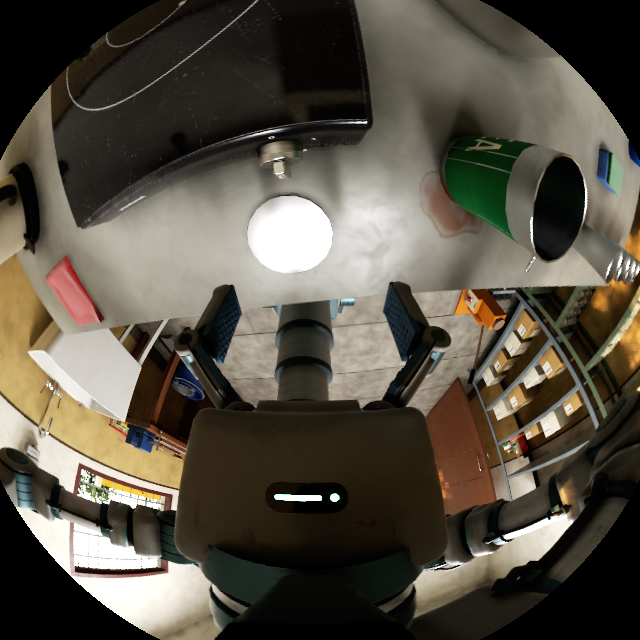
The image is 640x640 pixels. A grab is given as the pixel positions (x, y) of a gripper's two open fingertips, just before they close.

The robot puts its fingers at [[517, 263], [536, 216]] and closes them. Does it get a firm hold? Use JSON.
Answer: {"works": true}

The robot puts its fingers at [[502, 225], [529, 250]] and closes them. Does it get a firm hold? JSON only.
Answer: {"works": false, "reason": "finger_hits_object"}

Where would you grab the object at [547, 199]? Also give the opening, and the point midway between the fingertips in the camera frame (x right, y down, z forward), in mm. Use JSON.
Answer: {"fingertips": [[499, 236], [534, 134]], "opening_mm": 90, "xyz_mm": [139, -94, 81]}

